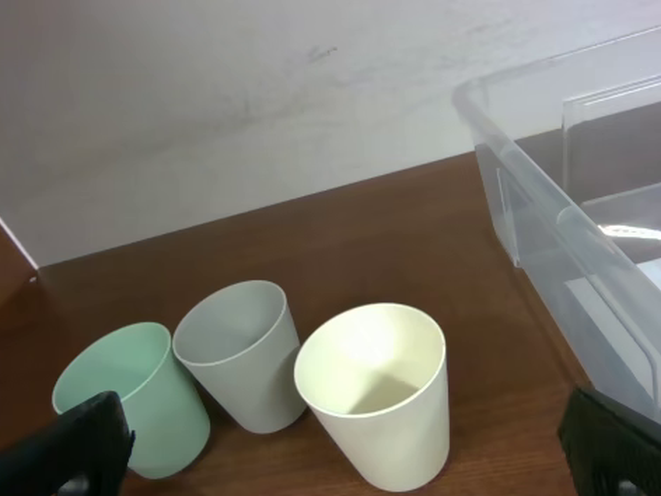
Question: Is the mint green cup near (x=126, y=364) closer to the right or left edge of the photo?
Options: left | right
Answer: left

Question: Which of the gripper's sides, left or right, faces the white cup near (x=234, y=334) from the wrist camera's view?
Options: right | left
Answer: left

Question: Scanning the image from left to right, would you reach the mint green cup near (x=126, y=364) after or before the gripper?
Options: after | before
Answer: before

